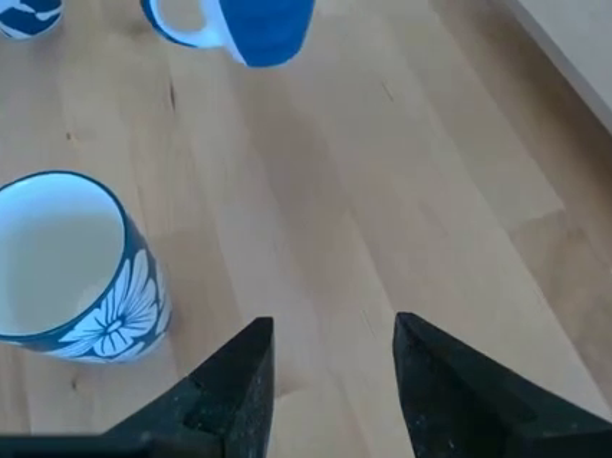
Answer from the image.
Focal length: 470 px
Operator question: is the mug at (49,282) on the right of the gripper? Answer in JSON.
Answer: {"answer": false}
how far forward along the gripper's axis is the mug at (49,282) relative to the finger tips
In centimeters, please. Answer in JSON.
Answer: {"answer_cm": 10.0}
